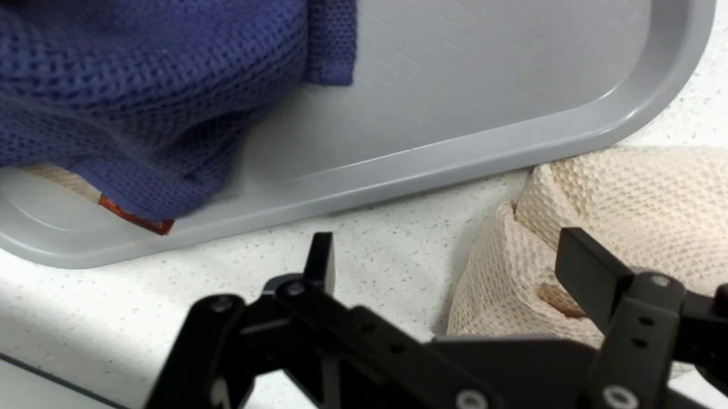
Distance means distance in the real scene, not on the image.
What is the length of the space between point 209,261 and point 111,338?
117 millimetres

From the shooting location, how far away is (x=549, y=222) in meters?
0.223

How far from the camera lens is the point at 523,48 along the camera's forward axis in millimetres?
211

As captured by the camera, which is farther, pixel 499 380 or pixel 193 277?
pixel 193 277

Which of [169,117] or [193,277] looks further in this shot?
[193,277]

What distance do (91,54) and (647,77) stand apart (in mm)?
243

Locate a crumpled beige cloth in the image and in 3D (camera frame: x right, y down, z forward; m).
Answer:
(500, 284), at (0.072, 0.046, 0.224)

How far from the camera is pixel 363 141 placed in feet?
0.776

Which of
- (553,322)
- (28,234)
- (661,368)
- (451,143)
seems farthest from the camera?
(28,234)

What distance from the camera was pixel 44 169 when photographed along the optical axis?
0.242 m

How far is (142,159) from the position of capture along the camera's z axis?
0.191m

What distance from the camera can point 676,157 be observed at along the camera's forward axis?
227 millimetres

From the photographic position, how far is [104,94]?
12.8 centimetres

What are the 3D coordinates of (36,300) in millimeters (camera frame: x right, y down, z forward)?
(-240, 73, 301)

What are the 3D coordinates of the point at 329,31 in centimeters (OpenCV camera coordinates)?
(-1.9, -8.2, 20.2)

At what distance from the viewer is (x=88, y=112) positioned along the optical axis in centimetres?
12.9

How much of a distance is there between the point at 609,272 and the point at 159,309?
0.966 ft

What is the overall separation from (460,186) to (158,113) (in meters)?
0.170

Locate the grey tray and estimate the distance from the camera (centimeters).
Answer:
(484, 69), 21.7 centimeters
